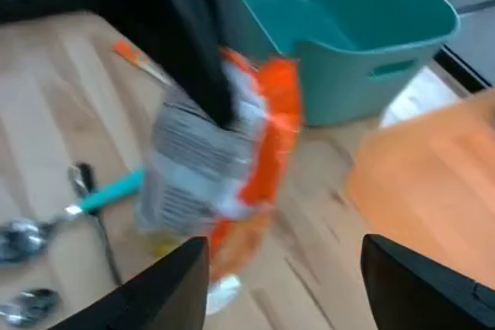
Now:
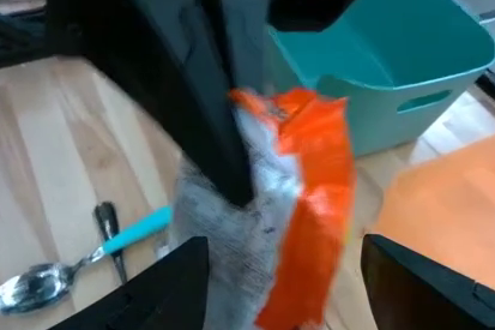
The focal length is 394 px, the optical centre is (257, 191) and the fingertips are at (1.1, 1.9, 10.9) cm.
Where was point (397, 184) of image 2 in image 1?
[364, 146]
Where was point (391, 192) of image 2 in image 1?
[359, 154]
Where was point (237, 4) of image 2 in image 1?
out of view
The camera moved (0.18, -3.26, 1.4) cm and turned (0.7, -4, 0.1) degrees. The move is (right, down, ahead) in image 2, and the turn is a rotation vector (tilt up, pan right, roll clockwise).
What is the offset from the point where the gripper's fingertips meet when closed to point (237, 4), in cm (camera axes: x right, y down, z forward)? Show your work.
Same point in image 1: out of view, so can't triangulate
Estimated depth ≈ 10.9 cm
Right of the camera = (x - centre x) * depth / focal length = (237 - 257) * 10.9 / 394 = -0.6 cm
Down from the camera = (y - centre y) * depth / focal length = (4 - 191) * 10.9 / 394 = -5.2 cm
Offset = (right, down, depth) - fingertips = (-0.6, -5.2, 10.9) - (1.1, 1.9, 10.9) = (-1.7, -7.1, 0.0) cm
Between the fingers? no
